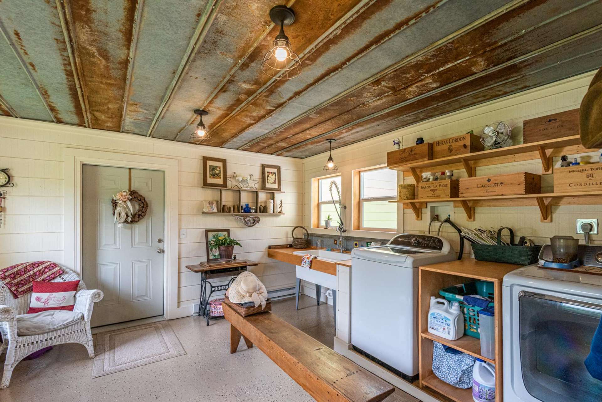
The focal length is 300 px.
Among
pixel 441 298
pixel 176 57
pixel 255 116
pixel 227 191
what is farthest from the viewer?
pixel 227 191

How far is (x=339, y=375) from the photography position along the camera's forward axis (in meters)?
1.66

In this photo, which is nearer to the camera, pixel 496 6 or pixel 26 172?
pixel 496 6

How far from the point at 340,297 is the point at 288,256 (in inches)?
48.9

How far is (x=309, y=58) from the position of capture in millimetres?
1833

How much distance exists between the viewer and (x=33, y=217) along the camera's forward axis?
10.0 ft

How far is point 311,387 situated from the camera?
5.58 ft

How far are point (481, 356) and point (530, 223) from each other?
1118mm

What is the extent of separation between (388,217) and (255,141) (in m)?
1.93

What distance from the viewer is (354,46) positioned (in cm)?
171

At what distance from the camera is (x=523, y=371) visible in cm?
159

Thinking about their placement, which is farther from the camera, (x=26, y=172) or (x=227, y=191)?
(x=227, y=191)

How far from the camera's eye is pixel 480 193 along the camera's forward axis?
229cm

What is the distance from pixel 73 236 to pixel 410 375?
11.7 ft

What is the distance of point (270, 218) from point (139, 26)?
3276 millimetres

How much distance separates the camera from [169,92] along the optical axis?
2.33m

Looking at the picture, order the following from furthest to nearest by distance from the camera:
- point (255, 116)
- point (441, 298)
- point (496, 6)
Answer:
point (255, 116), point (441, 298), point (496, 6)

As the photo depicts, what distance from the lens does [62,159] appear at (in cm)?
320

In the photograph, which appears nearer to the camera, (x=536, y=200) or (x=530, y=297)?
(x=530, y=297)

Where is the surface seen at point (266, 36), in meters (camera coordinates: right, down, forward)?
(-0.19, -0.90, 1.62)

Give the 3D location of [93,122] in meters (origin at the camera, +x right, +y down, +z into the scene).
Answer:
(-2.16, -0.82, 3.08)

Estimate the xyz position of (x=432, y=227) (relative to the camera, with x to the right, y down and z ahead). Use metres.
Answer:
(1.29, 0.26, 2.90)

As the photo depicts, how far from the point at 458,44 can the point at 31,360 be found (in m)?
4.24
